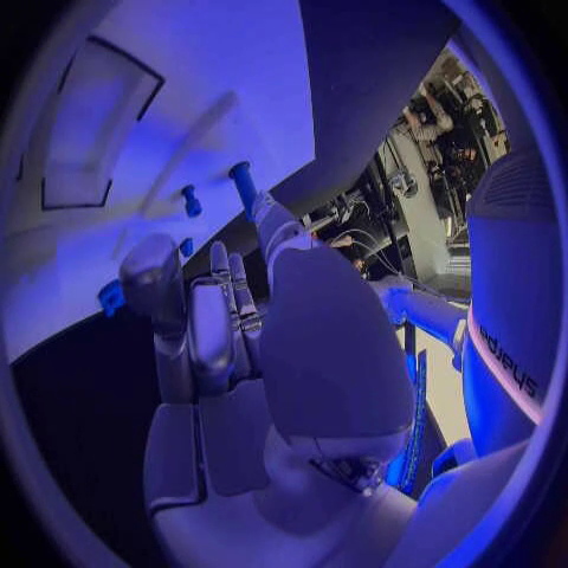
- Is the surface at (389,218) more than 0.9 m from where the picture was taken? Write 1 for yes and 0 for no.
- 0
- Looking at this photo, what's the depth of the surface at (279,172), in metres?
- 0.195 m.
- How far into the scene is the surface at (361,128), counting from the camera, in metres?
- 0.177 m.
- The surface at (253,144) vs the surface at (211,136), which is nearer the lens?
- The surface at (211,136).
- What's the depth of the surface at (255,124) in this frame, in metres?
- 0.101 m.
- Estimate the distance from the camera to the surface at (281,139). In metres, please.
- 0.134 m.
